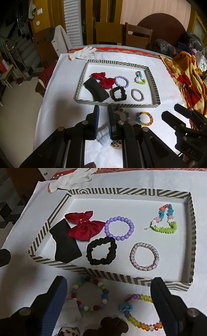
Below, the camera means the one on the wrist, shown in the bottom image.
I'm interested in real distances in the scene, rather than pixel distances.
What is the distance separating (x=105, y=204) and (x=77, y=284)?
8.82 inches

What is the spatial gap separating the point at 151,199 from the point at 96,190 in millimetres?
145

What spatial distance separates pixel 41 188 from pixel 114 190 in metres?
0.338

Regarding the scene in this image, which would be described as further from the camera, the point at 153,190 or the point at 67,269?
the point at 153,190

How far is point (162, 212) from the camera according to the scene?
338 mm

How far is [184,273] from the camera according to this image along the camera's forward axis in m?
0.257

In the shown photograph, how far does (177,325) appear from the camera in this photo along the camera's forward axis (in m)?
0.070

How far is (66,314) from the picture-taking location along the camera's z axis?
241 millimetres

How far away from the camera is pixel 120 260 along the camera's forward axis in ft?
1.014

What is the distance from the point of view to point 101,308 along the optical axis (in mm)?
265

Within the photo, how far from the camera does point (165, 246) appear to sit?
0.301 meters

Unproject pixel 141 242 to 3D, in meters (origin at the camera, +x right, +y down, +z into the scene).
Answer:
(0.074, -0.019, 0.315)

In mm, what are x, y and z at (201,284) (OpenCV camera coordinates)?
(168, 59, 243)

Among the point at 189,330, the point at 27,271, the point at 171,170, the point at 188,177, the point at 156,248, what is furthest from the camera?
the point at 171,170

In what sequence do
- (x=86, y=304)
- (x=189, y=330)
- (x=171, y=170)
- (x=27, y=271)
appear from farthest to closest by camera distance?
(x=171, y=170) > (x=27, y=271) > (x=86, y=304) > (x=189, y=330)

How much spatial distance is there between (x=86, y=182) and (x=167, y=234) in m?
0.333

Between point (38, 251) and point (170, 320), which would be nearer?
point (170, 320)

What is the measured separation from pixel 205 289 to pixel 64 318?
23.6 cm

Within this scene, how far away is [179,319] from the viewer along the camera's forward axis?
72 mm

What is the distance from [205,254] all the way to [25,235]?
45.1 centimetres

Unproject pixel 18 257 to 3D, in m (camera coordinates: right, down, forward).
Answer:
(-0.219, 0.017, 0.386)

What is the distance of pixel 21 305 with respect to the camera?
0.995ft

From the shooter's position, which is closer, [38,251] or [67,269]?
[67,269]
